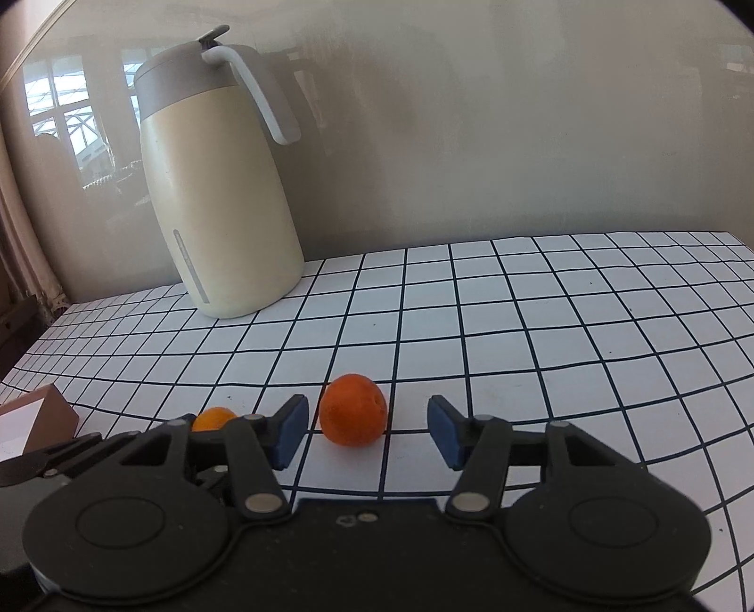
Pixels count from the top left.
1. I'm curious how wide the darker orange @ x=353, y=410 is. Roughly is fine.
around 36 mm
